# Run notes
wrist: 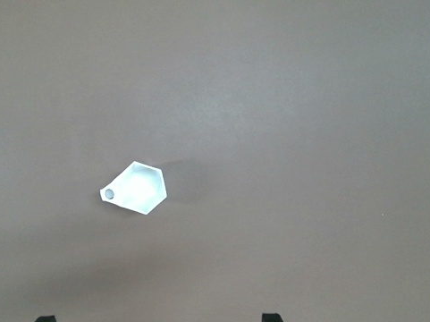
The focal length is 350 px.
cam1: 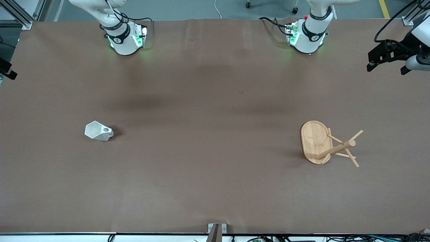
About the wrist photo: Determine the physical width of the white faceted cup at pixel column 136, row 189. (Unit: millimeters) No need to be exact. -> 100
